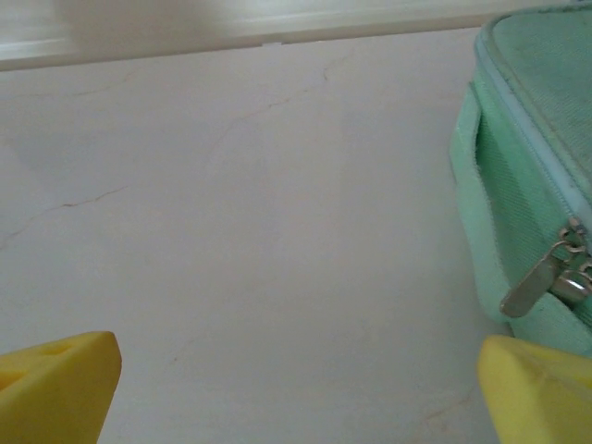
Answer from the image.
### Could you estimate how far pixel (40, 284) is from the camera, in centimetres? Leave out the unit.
23.4

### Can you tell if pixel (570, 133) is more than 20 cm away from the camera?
No

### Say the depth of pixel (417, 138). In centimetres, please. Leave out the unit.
28.6

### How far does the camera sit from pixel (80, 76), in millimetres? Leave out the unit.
406

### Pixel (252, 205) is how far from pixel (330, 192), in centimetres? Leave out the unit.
5.7

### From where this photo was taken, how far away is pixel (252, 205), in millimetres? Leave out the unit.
259

